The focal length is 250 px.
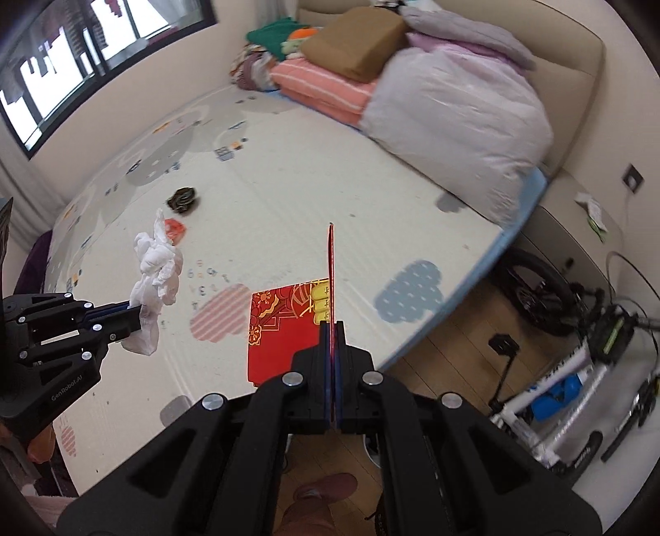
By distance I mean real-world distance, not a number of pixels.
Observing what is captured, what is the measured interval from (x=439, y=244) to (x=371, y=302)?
20.8 centimetres

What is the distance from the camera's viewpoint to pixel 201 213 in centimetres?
65.0

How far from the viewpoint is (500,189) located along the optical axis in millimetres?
465

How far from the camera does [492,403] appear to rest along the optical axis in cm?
51.7

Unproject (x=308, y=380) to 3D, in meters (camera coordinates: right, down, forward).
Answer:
(-0.007, 0.040, 0.082)

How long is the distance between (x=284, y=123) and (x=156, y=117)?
1.083m

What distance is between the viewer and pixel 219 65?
3.755 ft

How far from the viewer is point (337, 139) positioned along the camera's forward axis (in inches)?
29.59

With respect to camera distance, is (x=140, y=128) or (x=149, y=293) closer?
(x=149, y=293)

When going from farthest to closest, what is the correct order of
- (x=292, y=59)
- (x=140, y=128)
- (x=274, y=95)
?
(x=140, y=128)
(x=274, y=95)
(x=292, y=59)

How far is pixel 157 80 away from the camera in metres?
0.973

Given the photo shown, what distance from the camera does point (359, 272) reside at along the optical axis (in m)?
0.512

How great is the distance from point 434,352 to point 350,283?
1.947 ft

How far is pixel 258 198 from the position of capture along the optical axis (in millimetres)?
647

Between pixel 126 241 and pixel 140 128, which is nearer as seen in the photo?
pixel 126 241

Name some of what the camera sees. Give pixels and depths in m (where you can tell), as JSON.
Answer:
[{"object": "white bicycle", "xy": [578, 371]}, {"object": "tissue", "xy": [159, 264], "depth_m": 0.154}, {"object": "window", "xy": [83, 62]}]

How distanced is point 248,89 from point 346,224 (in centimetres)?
116.7

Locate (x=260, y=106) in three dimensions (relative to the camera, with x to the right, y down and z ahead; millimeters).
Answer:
(-313, -724, 966)
